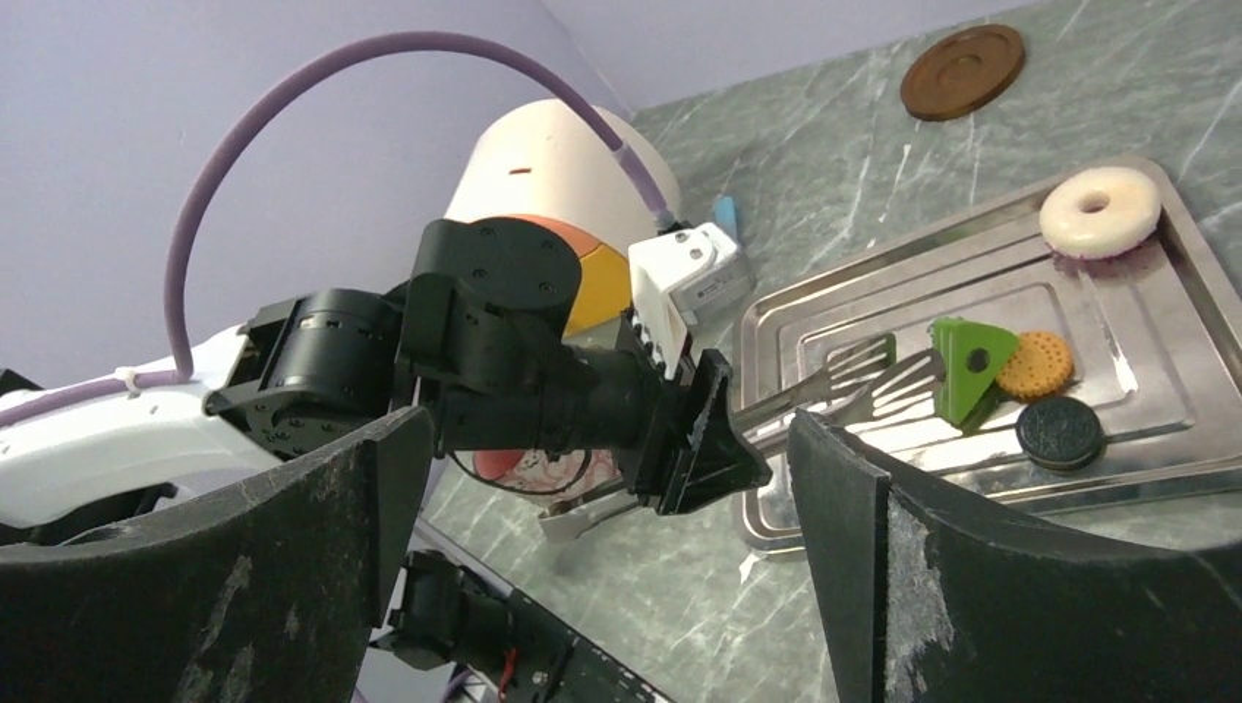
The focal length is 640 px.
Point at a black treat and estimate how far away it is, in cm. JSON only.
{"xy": [1058, 428], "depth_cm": 39.8}
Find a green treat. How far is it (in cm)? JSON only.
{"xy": [976, 344], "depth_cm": 43.1}
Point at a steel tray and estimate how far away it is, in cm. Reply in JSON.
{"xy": [1144, 308], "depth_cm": 41.2}
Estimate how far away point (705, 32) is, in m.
0.835
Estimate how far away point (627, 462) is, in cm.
35.8
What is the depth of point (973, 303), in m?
0.491
